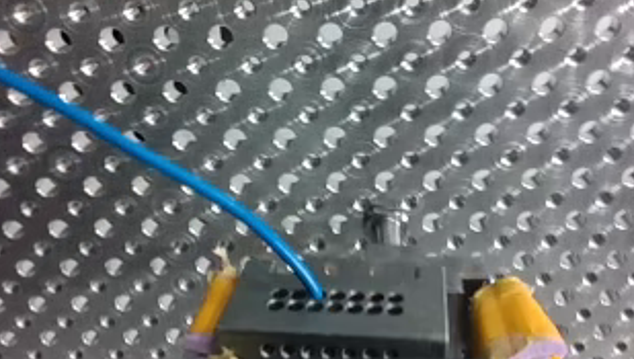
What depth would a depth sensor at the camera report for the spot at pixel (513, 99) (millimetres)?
233

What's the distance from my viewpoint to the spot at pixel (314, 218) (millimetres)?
262

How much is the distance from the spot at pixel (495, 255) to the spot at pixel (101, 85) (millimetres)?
174

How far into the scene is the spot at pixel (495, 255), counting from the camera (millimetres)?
263

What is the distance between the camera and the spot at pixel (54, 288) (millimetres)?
291

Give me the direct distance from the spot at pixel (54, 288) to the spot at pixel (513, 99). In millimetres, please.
218

